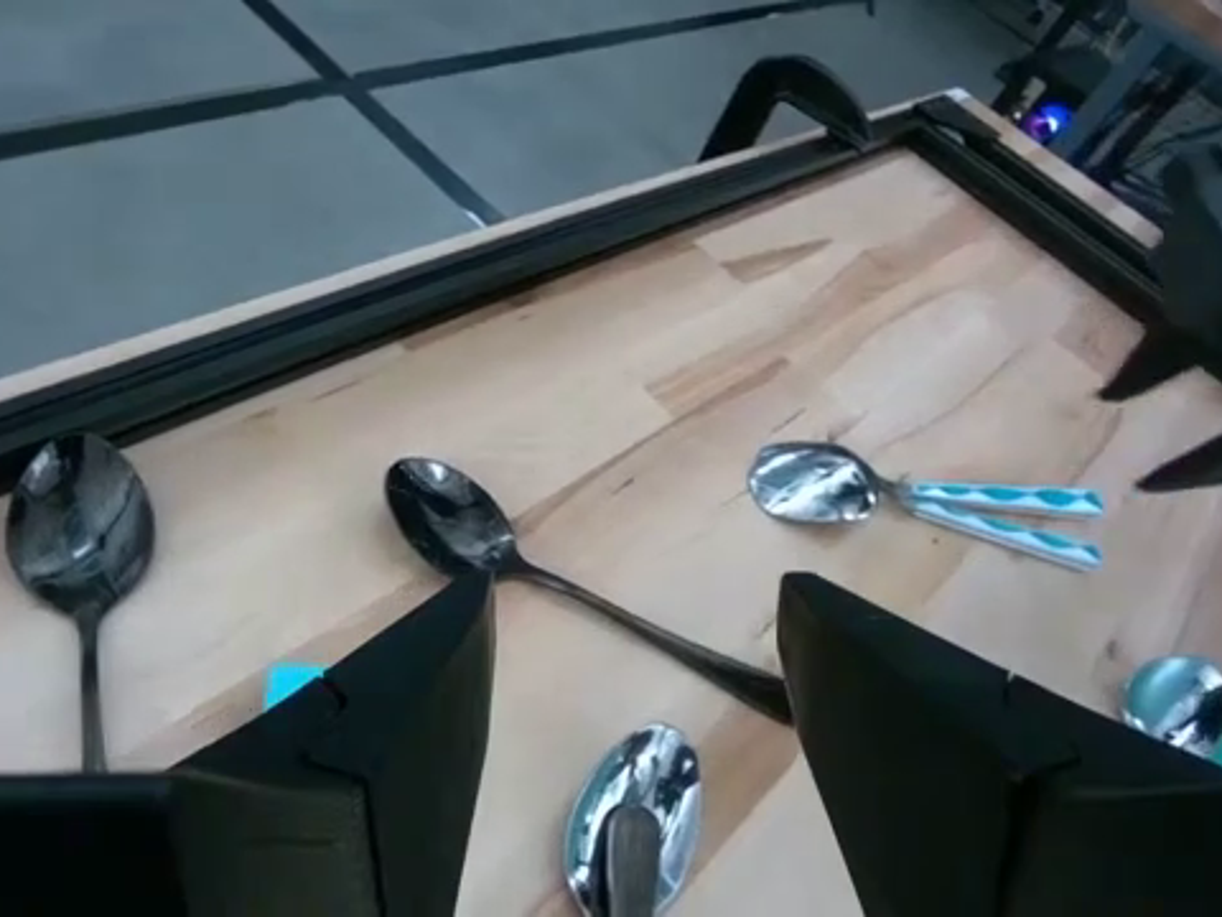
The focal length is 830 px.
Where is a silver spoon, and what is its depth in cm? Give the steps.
Pixel: (645, 775)
Edge pixels: (576, 805), (696, 841)
Apparent size = √((696 - 576)² + (841 - 805)²) = 125 px
Real size ≈ 3.8 cm
Depth = focal length · real size / apparent size = 830 · 3.8 / 125 = 25.2 cm
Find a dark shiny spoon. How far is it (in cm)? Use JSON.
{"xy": [446, 513], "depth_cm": 28.0}
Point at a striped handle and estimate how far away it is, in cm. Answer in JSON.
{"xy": [1057, 548], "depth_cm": 39.7}
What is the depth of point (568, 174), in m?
2.004
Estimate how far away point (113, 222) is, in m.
1.453
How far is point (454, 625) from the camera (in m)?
0.088
